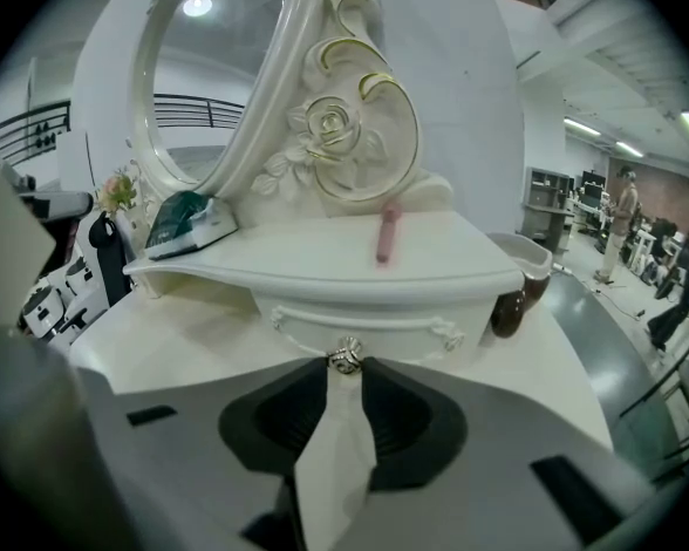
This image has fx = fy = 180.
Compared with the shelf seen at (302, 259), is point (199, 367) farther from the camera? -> yes
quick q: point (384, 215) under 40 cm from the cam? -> yes
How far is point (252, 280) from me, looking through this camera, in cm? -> roughly 10.8 cm
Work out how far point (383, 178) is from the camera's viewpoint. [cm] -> roughly 16.7 cm
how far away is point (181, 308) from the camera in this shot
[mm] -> roughly 252 mm
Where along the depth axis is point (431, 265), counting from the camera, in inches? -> roughly 3.4 in
